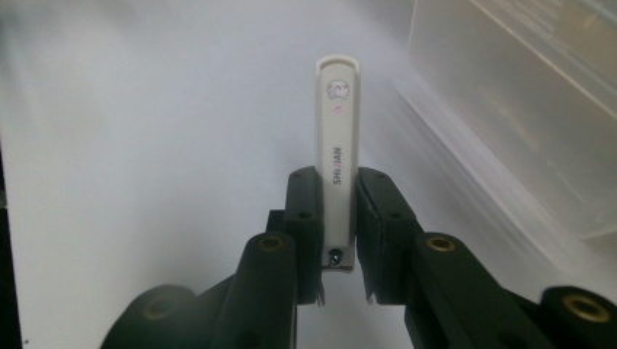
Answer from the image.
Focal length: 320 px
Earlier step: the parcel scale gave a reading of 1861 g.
Question: What's the distance between the white nail clipper seen at (335, 146) and the spot at (392, 25)?
Answer: 0.161m.

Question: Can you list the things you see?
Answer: Nail clipper, gripper fingers, translucent container, white surface.

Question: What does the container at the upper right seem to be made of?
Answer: Translucent plastic.

Question: Distance of the spot at (432, 333) relative to the spot at (518, 207)?
Answer: 0.121m.

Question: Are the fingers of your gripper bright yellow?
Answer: No, they're black.

Question: what is distance of the white nail clipper seen at (335, 146) to the camera
Answer: 0.084m.

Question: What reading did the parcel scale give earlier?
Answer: 1861 g.

Question: Could you tell me how far apart the spot at (431, 224) and the spot at (377, 201) really are?
Answer: 0.088m.

